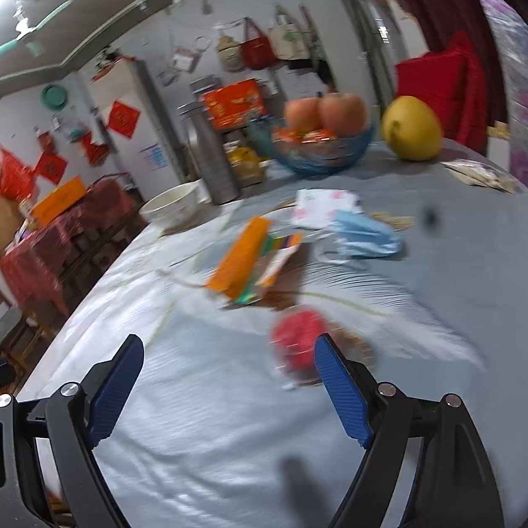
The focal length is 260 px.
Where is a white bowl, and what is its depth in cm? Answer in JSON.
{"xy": [171, 208], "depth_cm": 40.9}
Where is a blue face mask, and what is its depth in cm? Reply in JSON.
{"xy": [357, 235], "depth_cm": 20.5}
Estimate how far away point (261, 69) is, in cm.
166.3
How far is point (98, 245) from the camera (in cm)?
146.3
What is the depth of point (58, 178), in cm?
204.1
